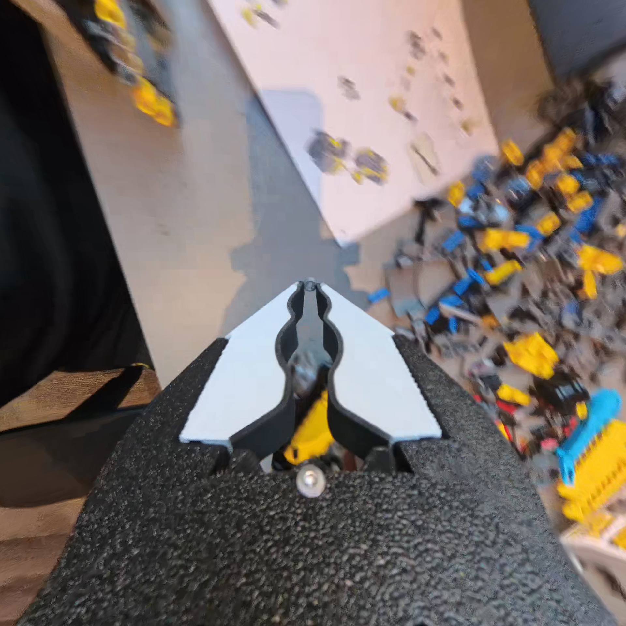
the point at (479, 67) depth estimate: 16.7 cm.
depth of the point at (298, 27): 14.9 cm.
the point at (511, 425) depth value: 24.9 cm.
distance camera to the point at (621, 135): 17.5 cm.
which farther the point at (77, 500) vs the point at (330, 184): The point at (77, 500).
the point at (227, 232) distance from viewpoint: 19.0 cm.
the point at (330, 184) ↔ the point at (511, 425) distance: 27.2 cm.
dist the point at (298, 27) to the point at (77, 500): 172.1 cm.
